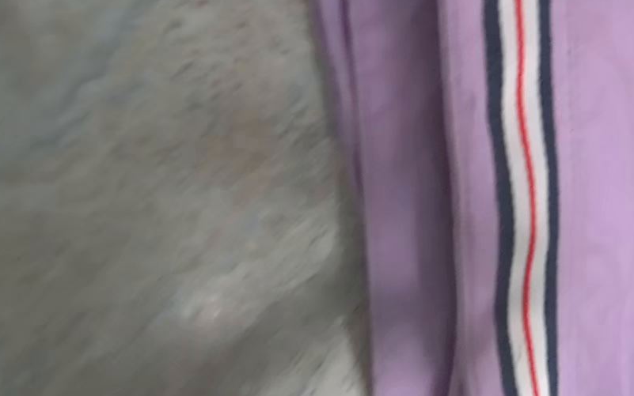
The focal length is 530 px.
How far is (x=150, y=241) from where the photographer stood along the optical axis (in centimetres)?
9.7

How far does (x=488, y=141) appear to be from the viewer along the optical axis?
10.5 centimetres

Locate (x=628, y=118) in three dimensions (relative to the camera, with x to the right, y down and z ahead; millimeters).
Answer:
(82, -19, 125)

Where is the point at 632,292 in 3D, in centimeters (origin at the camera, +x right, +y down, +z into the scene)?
(9.6, 2.9, 14.8)

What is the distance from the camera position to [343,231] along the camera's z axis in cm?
11.5

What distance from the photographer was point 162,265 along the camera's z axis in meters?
0.10

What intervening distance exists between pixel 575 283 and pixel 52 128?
0.11 m

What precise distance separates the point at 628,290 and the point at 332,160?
0.10 metres

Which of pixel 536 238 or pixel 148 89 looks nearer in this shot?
pixel 148 89

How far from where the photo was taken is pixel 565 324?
0.13 meters

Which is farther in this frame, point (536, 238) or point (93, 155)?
point (536, 238)

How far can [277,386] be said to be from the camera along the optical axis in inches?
4.54

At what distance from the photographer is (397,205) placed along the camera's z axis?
113 millimetres

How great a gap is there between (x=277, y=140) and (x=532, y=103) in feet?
0.17

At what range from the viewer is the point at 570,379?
0.439ft

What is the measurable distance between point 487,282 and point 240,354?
51mm

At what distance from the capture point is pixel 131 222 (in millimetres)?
95

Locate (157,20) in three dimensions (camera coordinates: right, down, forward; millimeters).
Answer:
(-23, -26, 91)

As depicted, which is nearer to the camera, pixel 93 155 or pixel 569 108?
pixel 93 155
